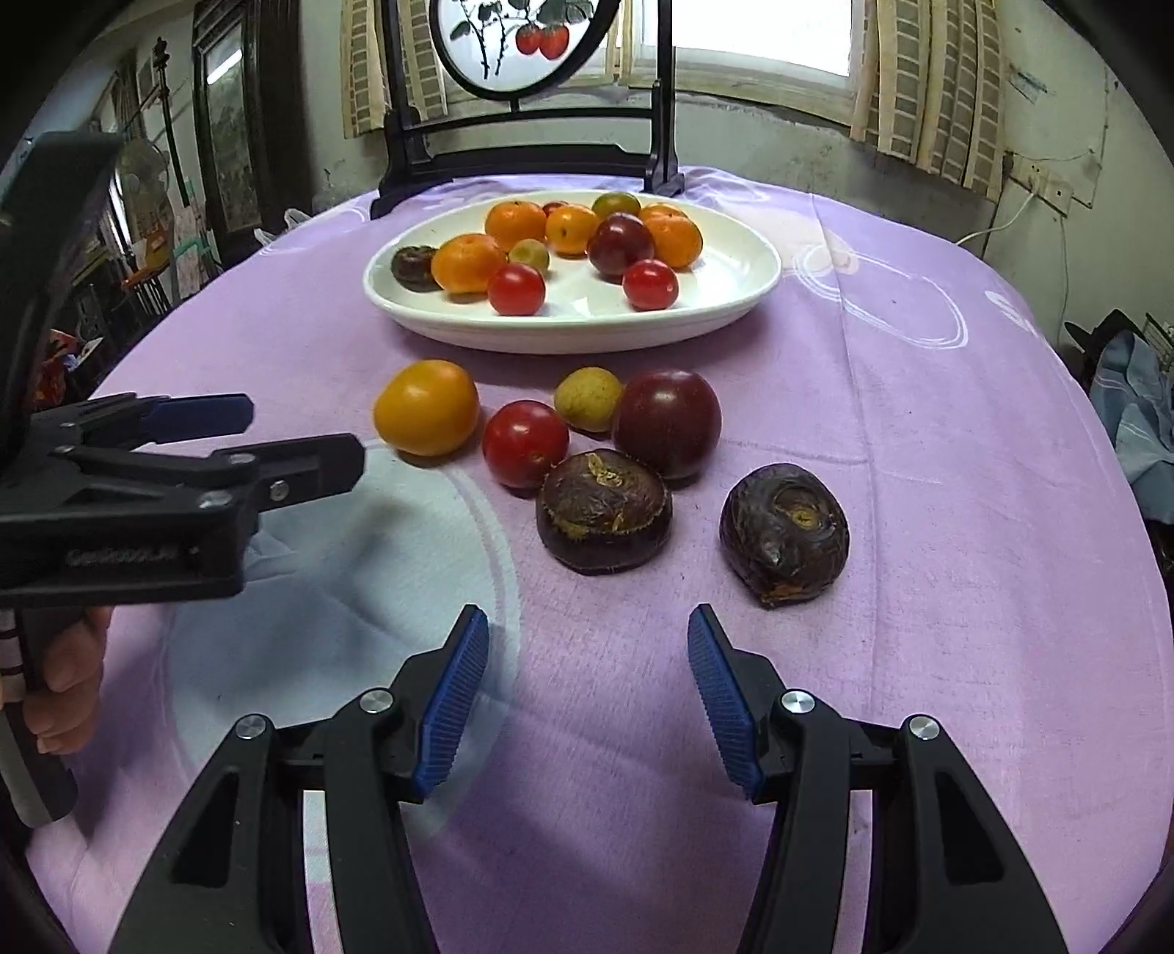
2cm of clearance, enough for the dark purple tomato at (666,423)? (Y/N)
N
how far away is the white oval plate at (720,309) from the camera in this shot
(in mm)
Its depth is about 175mm.
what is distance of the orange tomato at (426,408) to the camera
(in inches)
About 6.0in.
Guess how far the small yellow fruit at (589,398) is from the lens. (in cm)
Depth: 16.6cm.
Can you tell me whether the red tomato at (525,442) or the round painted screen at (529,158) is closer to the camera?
The red tomato is closer to the camera.
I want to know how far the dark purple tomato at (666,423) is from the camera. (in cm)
14.2cm.
